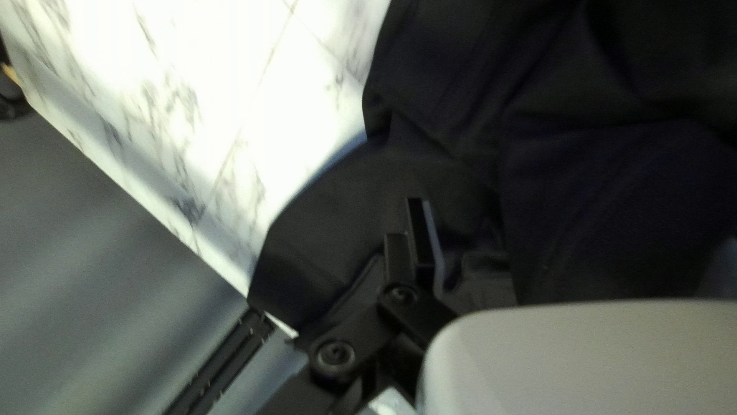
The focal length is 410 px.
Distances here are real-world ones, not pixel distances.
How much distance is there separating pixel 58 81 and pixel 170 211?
18.4 cm

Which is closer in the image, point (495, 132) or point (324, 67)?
point (495, 132)

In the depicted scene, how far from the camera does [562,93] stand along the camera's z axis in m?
0.15

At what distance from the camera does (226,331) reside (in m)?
0.61

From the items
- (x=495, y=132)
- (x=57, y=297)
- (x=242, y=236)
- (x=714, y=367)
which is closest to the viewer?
(x=714, y=367)

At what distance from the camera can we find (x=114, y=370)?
0.54 metres

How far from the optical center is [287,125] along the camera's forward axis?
11.61 inches

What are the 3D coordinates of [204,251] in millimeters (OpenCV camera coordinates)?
(-229, 44, 578)

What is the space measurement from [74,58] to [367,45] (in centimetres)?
34.0

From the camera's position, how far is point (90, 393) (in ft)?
1.73

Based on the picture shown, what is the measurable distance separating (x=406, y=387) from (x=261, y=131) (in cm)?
25.2

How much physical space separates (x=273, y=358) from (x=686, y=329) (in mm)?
626

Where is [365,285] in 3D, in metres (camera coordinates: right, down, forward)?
(-0.005, 0.052, 0.330)

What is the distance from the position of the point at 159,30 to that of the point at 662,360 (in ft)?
1.12

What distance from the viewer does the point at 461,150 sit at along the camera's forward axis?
0.629 feet

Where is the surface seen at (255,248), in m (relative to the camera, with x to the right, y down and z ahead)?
(-0.131, 0.033, 0.476)

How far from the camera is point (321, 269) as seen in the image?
1.292 feet

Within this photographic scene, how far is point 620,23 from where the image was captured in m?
0.14

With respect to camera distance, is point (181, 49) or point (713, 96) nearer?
point (713, 96)

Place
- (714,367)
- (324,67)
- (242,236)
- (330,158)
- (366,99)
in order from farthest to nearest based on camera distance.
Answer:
(242,236)
(330,158)
(324,67)
(366,99)
(714,367)

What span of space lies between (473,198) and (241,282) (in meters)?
0.44

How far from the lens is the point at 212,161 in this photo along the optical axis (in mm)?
392

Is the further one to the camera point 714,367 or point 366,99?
point 366,99
